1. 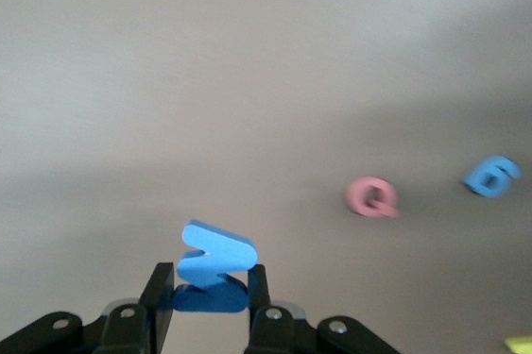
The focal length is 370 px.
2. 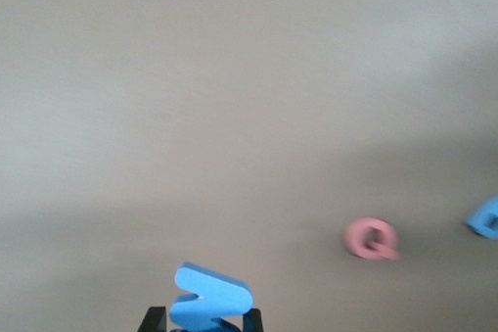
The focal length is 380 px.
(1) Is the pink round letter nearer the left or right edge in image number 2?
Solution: Right
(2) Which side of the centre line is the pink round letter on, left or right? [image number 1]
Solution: Right
